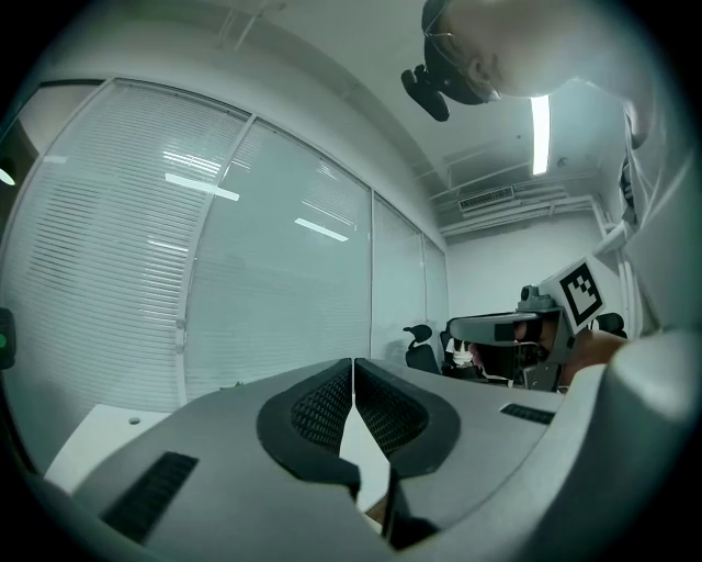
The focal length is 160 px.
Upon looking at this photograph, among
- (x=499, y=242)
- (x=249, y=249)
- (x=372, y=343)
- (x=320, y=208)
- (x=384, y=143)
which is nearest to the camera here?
(x=249, y=249)

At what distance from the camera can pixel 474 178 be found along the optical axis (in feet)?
6.66

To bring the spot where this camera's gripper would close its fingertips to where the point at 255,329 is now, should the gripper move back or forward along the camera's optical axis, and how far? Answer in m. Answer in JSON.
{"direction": "forward", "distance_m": 0.583}

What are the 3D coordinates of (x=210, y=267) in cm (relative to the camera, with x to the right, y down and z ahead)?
(-60.8, -5.5, 58.6)

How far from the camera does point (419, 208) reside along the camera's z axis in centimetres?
214.7

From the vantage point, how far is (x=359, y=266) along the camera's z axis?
3.954 feet

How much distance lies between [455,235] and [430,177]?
48.20 inches

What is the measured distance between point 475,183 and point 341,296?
287.6cm

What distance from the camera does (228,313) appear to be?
2.044 ft

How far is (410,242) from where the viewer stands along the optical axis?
1.86 meters

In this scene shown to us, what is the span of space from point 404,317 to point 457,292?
1703 millimetres

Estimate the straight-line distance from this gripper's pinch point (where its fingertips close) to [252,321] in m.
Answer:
0.76

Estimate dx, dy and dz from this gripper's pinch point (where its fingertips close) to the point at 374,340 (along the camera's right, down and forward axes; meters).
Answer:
(0.168, 0.418, 1.124)

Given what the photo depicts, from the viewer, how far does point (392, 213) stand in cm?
164.0

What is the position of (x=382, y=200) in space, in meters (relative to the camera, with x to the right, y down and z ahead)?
(0.299, -0.785, 1.528)

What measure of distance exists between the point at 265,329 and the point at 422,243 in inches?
81.51

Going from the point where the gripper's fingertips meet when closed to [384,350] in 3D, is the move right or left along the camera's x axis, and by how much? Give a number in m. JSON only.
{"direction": "right", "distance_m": 0.263}

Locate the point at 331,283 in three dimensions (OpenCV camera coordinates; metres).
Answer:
(-0.124, 0.023, 1.023)

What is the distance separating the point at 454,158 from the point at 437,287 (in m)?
1.89

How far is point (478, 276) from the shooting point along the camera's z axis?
2.43 meters

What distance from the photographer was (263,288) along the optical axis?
0.74m

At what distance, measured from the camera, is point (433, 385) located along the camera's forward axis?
0.07m

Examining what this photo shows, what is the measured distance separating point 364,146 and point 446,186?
1.66 meters

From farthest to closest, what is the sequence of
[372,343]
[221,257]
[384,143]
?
[384,143]
[372,343]
[221,257]

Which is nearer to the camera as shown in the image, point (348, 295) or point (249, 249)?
point (249, 249)

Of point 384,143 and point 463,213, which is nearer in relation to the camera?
point 384,143
